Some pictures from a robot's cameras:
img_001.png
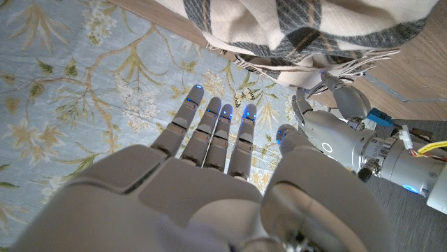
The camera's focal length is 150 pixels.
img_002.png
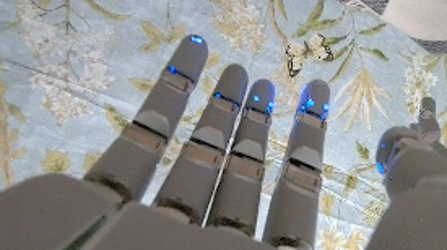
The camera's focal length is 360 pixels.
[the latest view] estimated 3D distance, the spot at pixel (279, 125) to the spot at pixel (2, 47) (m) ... 0.380
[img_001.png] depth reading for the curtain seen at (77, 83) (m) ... 0.403
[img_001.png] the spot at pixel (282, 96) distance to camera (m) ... 0.639
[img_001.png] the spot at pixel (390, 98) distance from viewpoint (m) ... 0.476
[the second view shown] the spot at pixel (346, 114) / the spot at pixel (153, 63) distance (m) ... 0.322
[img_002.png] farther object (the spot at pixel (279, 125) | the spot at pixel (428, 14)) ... spot at pixel (279, 125)
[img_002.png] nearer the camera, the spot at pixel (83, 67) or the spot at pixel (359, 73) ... spot at pixel (83, 67)
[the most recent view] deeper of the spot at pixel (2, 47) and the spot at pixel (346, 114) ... spot at pixel (346, 114)
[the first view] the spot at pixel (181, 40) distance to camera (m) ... 0.484
